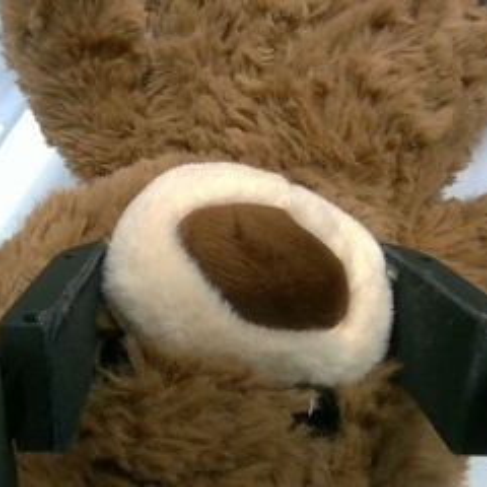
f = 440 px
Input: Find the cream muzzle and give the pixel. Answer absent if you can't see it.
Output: <248, 268>
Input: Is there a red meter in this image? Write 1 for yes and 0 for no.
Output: 0
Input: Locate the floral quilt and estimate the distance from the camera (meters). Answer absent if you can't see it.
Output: absent
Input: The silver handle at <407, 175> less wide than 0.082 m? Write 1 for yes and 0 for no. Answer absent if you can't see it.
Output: absent
